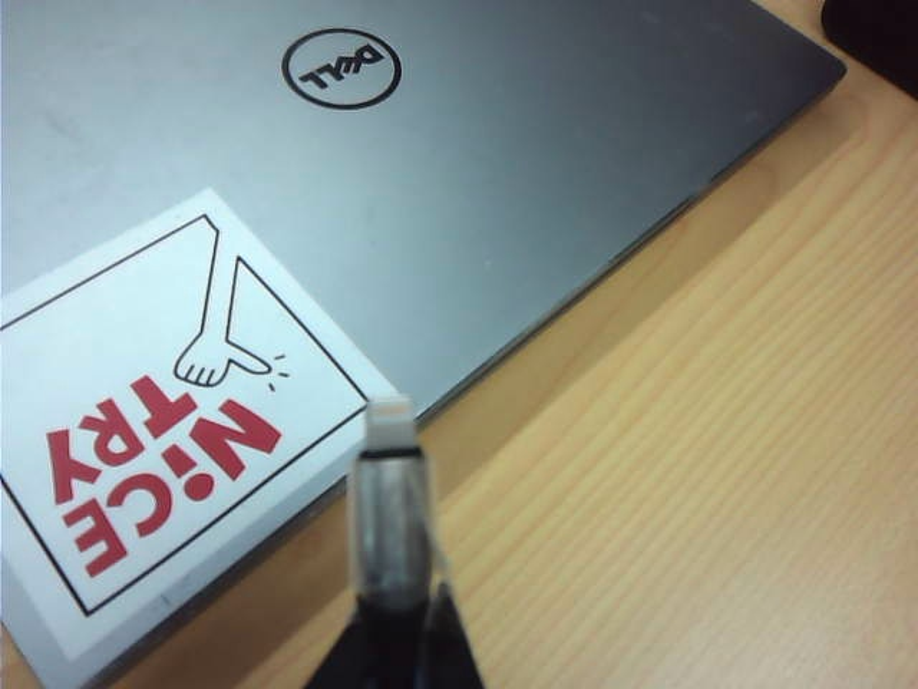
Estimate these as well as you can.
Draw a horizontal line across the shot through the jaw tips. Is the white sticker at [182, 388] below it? No
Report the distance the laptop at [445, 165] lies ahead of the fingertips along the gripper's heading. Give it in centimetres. 14.8 centimetres
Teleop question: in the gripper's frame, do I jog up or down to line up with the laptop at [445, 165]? Up
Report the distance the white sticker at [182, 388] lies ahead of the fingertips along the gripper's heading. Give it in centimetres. 7.4 centimetres
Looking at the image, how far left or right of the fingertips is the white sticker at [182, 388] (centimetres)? 6.4 centimetres to the left
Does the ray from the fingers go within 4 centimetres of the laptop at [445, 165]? Yes
